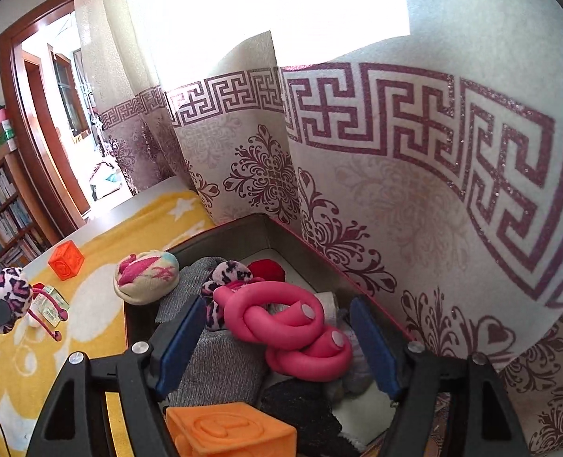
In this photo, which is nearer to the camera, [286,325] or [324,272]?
[286,325]

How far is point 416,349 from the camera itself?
0.069 meters

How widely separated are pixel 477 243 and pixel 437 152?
4.7 cm

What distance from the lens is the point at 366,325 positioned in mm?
93

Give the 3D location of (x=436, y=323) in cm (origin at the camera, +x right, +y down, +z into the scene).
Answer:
(8.7, 5.2, 10.7)

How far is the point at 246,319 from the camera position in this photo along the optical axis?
14.3cm

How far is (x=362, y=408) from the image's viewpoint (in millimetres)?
139

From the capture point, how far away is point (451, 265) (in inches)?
3.53

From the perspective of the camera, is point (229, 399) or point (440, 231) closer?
point (440, 231)

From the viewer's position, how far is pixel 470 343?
73 mm

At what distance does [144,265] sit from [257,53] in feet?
0.758

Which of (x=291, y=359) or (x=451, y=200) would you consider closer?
(x=451, y=200)

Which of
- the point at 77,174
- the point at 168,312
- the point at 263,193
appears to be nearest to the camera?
the point at 168,312

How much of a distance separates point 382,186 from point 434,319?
8.3 centimetres

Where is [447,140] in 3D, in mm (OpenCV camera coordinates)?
(71, -38, 81)

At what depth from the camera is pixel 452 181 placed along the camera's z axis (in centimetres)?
8.5

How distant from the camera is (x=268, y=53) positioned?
0.618ft

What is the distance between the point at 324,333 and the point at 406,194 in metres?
0.095

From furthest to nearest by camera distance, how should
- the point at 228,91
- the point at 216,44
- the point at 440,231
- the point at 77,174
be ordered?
the point at 77,174 > the point at 228,91 > the point at 216,44 > the point at 440,231

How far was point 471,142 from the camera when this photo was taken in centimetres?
6.4

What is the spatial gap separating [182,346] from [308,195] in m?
0.128

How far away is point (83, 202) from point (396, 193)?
10.033 feet

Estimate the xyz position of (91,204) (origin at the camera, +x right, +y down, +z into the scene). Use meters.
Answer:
(-2.345, -0.317, 2.317)
